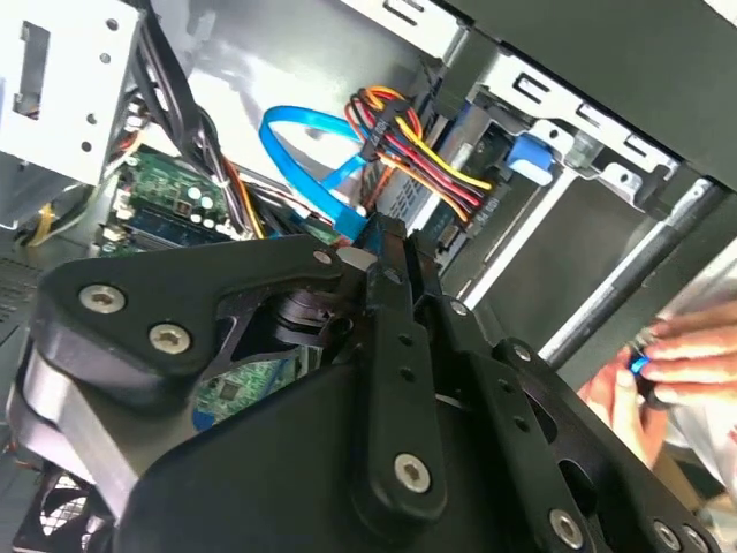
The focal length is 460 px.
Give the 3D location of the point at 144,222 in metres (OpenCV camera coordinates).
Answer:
(-0.146, -0.034, 0.299)

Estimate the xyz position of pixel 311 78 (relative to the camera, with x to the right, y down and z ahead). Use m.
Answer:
(-0.035, -0.126, 0.293)

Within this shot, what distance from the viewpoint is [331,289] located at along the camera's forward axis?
0.364ft

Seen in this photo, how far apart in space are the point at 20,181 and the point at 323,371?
170 mm

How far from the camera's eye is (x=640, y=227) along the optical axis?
0.183 m

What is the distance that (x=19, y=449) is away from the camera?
0.330 metres

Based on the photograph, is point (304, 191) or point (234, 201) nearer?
point (304, 191)

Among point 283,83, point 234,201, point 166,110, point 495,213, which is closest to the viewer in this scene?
point 495,213

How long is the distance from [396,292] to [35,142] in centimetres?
13.1

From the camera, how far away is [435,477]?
0.207 feet

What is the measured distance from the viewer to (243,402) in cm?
42.2

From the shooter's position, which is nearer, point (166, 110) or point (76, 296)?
point (76, 296)

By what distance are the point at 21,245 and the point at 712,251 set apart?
39.3 centimetres

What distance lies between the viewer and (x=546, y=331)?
0.210 m

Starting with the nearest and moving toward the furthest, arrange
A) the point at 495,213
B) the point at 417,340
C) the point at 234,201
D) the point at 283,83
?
the point at 417,340 < the point at 495,213 < the point at 234,201 < the point at 283,83

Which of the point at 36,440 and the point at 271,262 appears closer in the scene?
the point at 36,440

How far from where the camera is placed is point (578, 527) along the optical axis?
0.066m

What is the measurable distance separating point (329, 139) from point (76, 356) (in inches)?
10.74

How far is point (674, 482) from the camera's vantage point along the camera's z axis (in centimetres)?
179.1

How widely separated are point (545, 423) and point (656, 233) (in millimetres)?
113

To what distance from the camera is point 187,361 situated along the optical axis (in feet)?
0.219

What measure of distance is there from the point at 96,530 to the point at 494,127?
14.46 inches

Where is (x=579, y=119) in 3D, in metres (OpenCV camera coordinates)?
(0.070, -0.051, 0.149)
